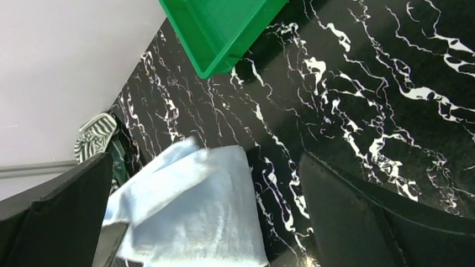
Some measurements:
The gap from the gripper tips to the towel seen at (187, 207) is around 31 centimeters.
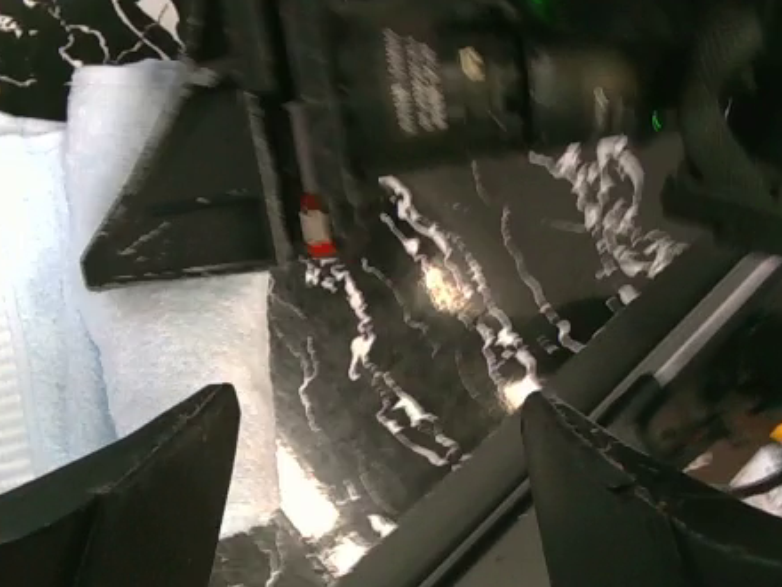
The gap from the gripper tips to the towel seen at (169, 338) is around 14 centimeters.
